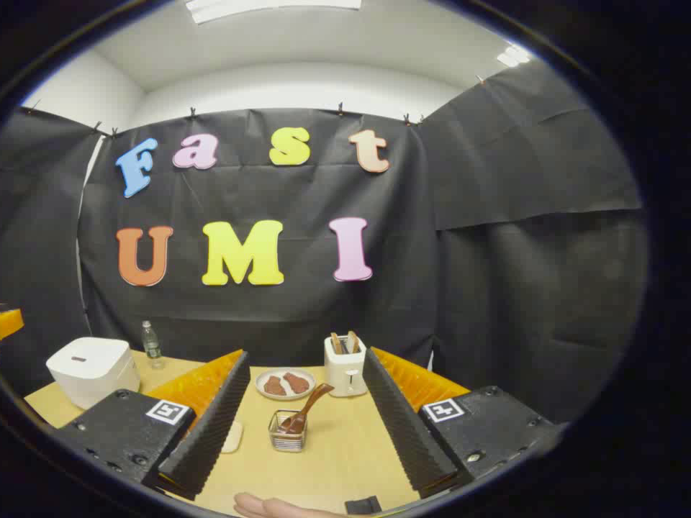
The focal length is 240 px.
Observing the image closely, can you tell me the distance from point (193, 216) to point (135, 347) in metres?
0.805

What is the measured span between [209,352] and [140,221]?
0.773 meters

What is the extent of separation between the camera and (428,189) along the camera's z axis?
3.571ft

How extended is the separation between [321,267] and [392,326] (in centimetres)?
45.7

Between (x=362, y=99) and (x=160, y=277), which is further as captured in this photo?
(x=362, y=99)

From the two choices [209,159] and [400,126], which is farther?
[400,126]

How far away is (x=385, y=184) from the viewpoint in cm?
105.0

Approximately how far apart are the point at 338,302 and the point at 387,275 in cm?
25.9

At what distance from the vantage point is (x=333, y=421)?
1.620 ft

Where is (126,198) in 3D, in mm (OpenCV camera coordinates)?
(-1035, -357, 698)

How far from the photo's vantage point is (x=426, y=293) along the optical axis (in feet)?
3.472

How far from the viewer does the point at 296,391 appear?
2.084ft

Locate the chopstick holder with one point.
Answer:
(287, 439)

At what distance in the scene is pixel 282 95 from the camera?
3.249 feet

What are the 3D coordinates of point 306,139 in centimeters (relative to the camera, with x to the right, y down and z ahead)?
(-16.6, -66.9, 99.1)

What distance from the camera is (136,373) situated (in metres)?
0.411

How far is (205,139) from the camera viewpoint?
846mm

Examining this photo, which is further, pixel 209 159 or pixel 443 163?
pixel 443 163
